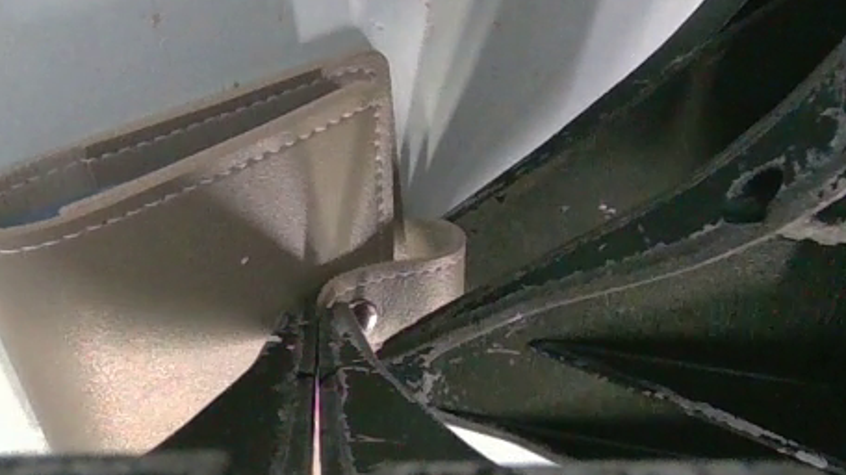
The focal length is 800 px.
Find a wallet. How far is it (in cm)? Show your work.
Location: (210, 219)
Edge pixels: (2, 342), (395, 169)
Span in the image = √((395 - 2)² + (342 - 169)²) = 429 px
Actual span ≈ 7.3 cm
Distance from the camera = focal length · actual span / span in the image = 800 · 7.3 / 429 = 13.6 cm
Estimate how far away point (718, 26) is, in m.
0.138
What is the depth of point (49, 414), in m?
0.136
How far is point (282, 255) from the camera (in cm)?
14.1
